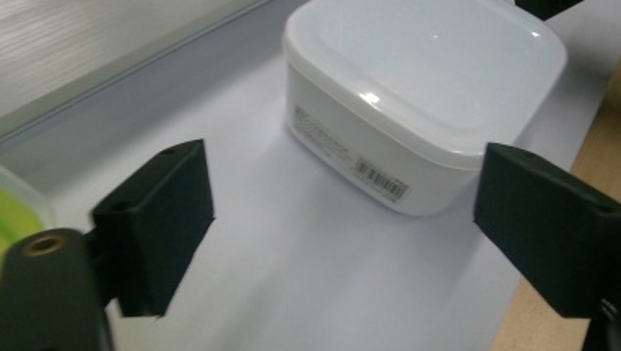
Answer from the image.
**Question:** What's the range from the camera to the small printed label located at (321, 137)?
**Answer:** 0.180 m.

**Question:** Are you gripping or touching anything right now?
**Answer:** No, my gripper is open and there is nothing between its jaws.

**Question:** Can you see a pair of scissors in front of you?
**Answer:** No, I don't see any scissors.

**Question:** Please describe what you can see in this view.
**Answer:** A white box with rounded corners and a printed barcode on its side sits on a pale, smooth surface. The dark jaws of my gripper reach in from the left and right, and something bright green with a pale rim is partly visible at the left edge. A grey, faintly striped surface is at the upper left, and a light brown surface shows along the right side.

